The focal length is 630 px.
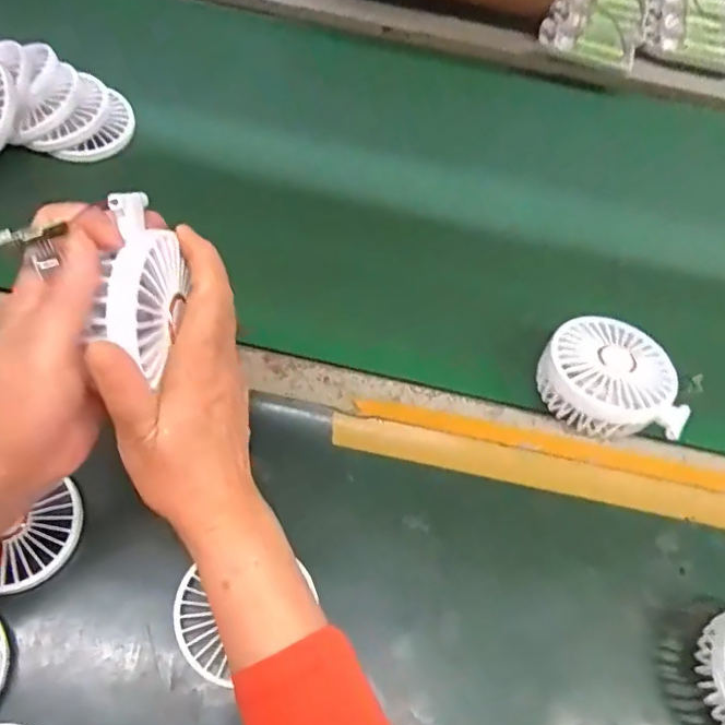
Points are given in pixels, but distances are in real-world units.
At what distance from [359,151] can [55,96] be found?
0.879 feet

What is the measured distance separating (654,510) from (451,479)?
14.4 centimetres

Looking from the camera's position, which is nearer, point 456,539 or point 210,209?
point 456,539

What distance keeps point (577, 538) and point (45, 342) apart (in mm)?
357

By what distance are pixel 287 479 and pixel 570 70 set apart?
53.1 cm

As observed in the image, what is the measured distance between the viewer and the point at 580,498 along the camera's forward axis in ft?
1.486

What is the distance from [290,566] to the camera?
0.312 metres

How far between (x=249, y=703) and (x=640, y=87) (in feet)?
2.251

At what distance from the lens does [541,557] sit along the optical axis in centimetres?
42.8

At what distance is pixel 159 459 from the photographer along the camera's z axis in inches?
11.69

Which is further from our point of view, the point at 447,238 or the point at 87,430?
the point at 447,238

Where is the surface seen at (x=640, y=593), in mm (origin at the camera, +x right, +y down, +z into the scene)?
(184, 155, 428)

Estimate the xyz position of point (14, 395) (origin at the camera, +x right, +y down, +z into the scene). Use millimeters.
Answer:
(-158, 15, 273)

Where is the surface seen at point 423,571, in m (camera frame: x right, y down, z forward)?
(0.040, 0.139, 0.414)

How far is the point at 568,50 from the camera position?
70.0cm

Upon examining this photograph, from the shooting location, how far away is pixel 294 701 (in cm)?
28.9

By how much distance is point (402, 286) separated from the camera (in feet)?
1.766

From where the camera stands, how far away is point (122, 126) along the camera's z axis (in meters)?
0.565

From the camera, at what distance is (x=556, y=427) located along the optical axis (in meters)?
0.477

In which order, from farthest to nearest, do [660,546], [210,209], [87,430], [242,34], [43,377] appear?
1. [242,34]
2. [210,209]
3. [660,546]
4. [87,430]
5. [43,377]

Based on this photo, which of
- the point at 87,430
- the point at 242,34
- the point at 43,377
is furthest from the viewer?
the point at 242,34

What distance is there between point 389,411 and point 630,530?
0.606 ft

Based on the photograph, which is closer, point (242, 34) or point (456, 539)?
point (456, 539)
